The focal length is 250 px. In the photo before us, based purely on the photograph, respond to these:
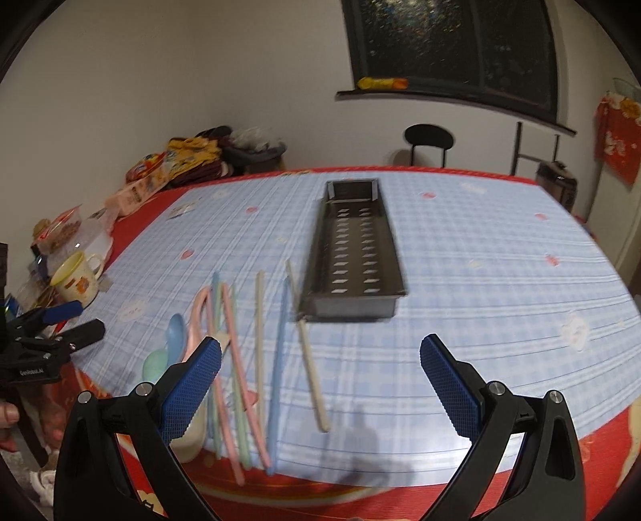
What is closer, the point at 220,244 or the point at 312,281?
the point at 312,281

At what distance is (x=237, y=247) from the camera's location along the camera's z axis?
0.383 m

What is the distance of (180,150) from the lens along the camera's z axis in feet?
3.039

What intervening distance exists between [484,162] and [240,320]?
4.934ft

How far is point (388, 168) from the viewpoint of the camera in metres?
0.579

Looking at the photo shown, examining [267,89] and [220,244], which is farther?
[267,89]

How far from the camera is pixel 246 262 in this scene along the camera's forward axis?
1.145 feet

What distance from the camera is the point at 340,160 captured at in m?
1.286

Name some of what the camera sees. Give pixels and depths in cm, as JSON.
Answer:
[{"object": "empty tray", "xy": [353, 256], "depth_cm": 32.8}, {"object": "worktop", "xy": [460, 280], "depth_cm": 26.8}]

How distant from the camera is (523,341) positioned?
187 millimetres

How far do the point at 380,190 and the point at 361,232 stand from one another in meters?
0.083

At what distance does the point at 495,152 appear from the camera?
1044 mm

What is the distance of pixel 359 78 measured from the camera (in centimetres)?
100.3

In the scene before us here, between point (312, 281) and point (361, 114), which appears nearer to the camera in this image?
point (312, 281)

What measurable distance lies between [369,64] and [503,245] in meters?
1.250

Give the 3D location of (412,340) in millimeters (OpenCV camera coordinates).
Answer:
(91, 72, 221)

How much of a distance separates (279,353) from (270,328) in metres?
0.034

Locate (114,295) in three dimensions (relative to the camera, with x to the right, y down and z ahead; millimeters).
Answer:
(-372, 52, 332)
